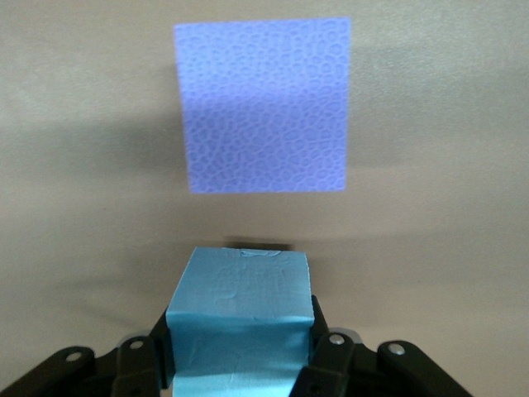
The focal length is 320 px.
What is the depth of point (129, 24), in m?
0.158
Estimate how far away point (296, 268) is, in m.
0.156
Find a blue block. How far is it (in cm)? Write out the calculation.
Location: (240, 316)
Opposite edges: (167, 322), (312, 322)
Size in pixels = 312 − 167 = 145 px
True size ≈ 5.5 cm
Depth = focal length × true size / size in pixels = 320 × 5.5 / 145 = 12.1 cm
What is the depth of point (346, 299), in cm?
19.9
